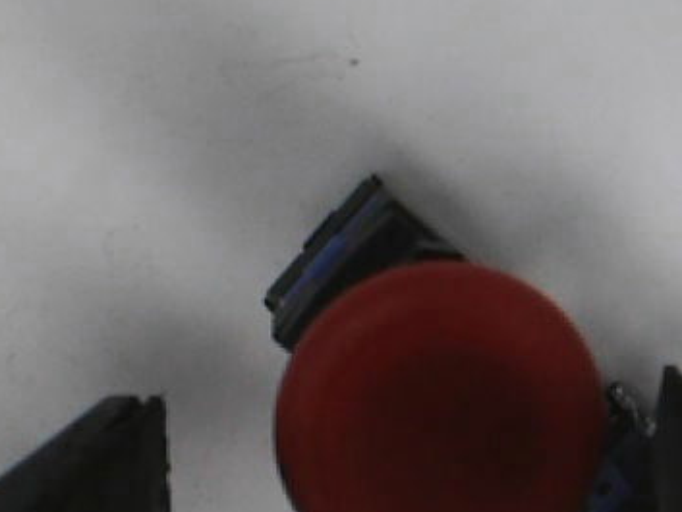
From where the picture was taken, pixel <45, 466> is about 9.4 cm away.
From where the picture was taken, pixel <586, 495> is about 11.2 cm away.
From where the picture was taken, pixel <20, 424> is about 18.4 cm away.
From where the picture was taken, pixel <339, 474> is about 10.8 cm away.
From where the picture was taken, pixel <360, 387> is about 10.7 cm away.
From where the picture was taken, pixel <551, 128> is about 17.7 cm away.
